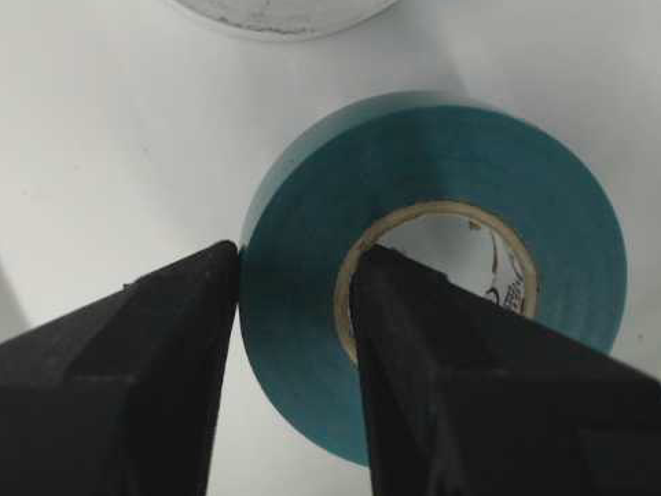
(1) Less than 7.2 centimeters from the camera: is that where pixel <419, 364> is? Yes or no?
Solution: No
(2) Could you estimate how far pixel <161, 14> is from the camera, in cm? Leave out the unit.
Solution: 18.5
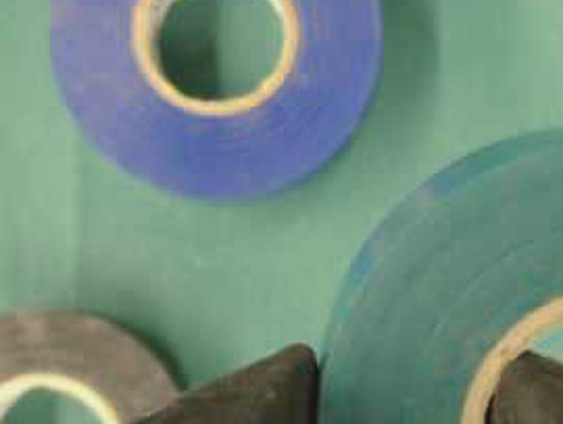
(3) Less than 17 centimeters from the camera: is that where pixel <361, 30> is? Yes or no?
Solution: No
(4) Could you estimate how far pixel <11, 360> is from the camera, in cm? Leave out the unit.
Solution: 30.0
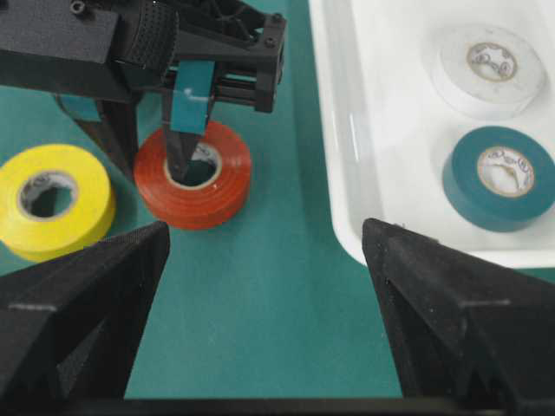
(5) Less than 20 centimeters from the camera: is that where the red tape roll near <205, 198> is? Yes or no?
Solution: No
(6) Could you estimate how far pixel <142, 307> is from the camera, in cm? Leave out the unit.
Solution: 13.5
